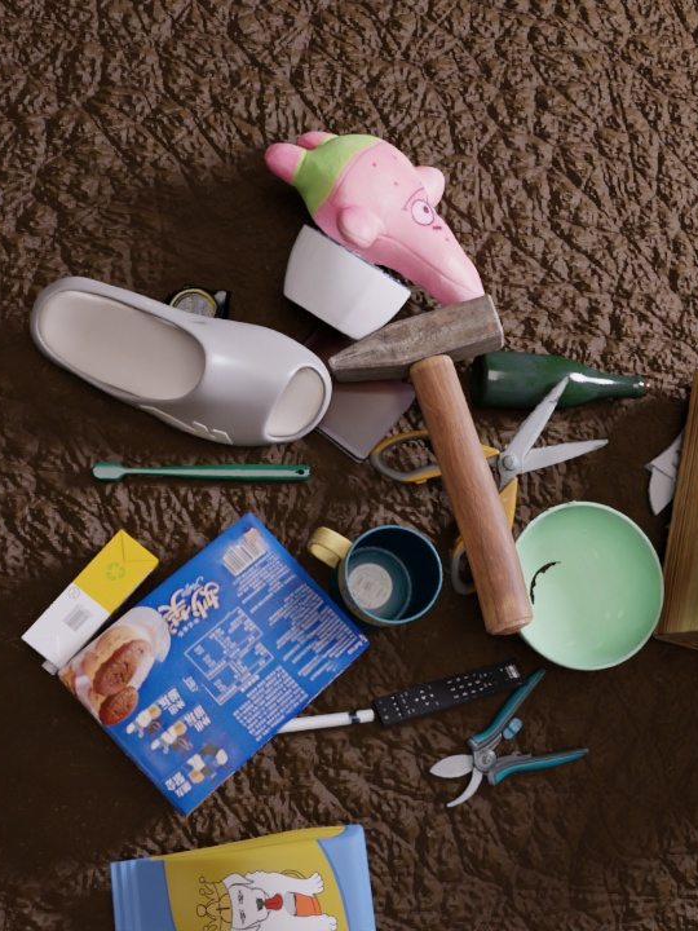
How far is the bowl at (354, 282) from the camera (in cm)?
108.0
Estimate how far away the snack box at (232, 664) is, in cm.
99.1
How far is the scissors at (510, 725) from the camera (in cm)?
107.5
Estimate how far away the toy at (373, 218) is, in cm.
110.3
